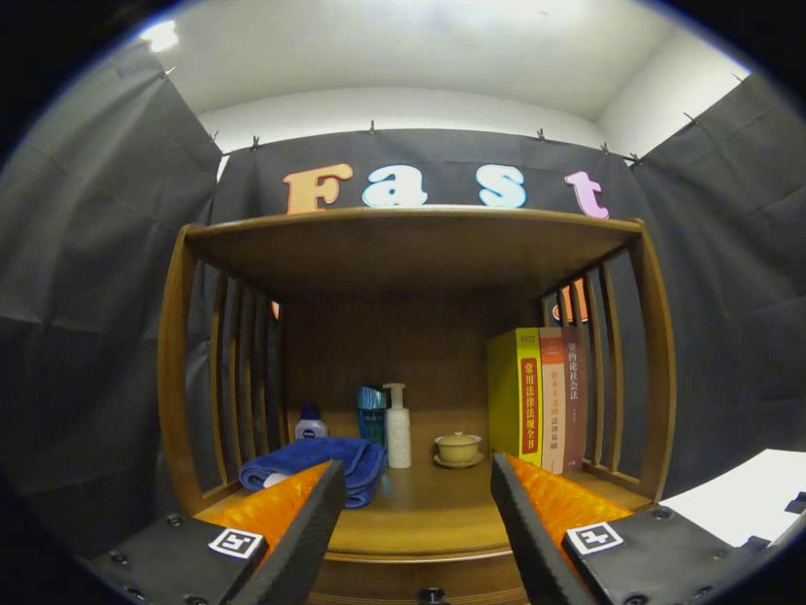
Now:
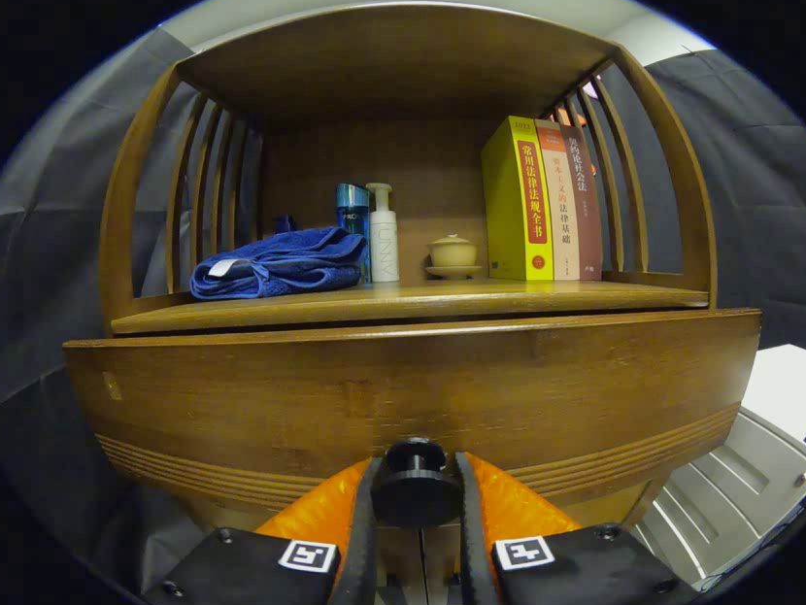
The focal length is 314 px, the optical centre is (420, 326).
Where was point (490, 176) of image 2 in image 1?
[494, 373]
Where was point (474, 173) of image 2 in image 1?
[480, 362]
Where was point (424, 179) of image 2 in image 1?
[434, 365]
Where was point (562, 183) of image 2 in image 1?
[557, 396]
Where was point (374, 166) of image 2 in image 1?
[388, 350]
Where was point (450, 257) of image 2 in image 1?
[455, 456]
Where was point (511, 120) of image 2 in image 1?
[517, 333]
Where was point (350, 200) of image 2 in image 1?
[369, 403]
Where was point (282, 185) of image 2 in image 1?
[301, 362]
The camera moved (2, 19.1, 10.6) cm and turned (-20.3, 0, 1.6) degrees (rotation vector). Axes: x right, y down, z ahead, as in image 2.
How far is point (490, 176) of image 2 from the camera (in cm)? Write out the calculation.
In image 1: (494, 373)
Lens distortion: too large to triangulate
Depth ~ 47.8 cm
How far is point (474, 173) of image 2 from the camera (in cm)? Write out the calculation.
In image 1: (480, 362)
Lens distortion: too large to triangulate
Depth ~ 52.6 cm
